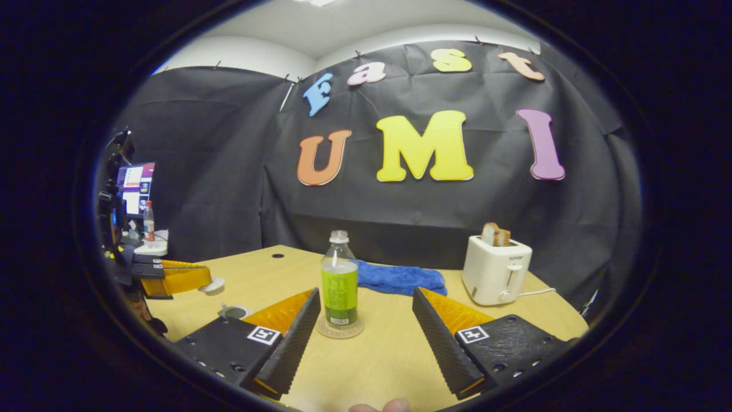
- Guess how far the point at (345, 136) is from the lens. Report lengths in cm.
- 77.0 cm
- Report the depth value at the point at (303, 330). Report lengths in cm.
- 9.3 cm
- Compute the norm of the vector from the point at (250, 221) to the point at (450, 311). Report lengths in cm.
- 115.9 cm
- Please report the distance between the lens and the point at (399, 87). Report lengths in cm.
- 61.7 cm
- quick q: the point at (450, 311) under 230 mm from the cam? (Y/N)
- Y
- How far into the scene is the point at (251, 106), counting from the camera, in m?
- 0.921 m
